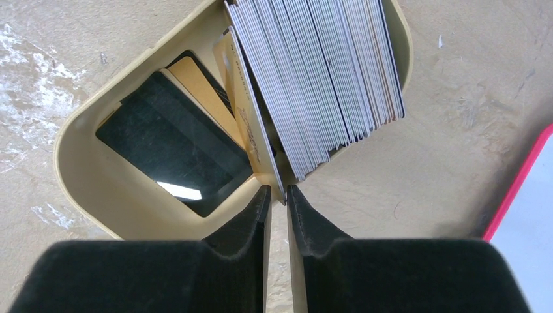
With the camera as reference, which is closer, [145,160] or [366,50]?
[366,50]

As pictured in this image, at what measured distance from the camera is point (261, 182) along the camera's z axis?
182mm

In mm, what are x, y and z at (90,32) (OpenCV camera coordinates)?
(-105, -70, 153)

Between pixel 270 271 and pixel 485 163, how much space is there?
0.21 m

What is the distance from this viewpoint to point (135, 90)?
0.525ft

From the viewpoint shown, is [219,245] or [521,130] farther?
[521,130]

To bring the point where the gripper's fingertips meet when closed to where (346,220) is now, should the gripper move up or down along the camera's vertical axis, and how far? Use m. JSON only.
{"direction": "down", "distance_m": 0.033}

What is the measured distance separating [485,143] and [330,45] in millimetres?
190

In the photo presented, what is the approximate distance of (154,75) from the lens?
0.523 ft

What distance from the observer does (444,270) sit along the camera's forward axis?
0.03 meters

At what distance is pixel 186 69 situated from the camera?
0.535 ft

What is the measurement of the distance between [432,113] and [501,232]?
0.12m

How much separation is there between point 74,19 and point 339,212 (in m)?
0.21

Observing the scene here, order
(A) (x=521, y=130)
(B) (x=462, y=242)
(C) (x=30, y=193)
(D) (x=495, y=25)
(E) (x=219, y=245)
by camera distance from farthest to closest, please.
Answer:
1. (A) (x=521, y=130)
2. (D) (x=495, y=25)
3. (C) (x=30, y=193)
4. (E) (x=219, y=245)
5. (B) (x=462, y=242)

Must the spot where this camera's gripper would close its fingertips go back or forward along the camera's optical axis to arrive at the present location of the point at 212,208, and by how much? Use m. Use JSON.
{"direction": "forward", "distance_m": 0.045}

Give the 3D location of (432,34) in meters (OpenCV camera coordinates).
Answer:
(0.104, -0.088, 0.194)

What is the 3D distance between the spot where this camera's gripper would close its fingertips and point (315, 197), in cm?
7.5

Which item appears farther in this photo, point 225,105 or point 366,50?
point 225,105

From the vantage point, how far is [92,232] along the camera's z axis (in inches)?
7.47

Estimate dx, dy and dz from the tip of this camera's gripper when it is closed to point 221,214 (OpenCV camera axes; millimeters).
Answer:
(-40, 21, 44)

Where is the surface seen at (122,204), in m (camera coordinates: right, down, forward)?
(-0.095, 0.026, 0.167)

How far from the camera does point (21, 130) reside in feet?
0.53

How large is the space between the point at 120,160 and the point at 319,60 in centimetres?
13.3

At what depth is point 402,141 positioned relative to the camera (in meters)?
0.22

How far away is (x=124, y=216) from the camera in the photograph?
16.3cm

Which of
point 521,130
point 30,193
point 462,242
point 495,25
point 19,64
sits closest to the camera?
point 462,242

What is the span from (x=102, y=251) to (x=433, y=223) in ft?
0.90
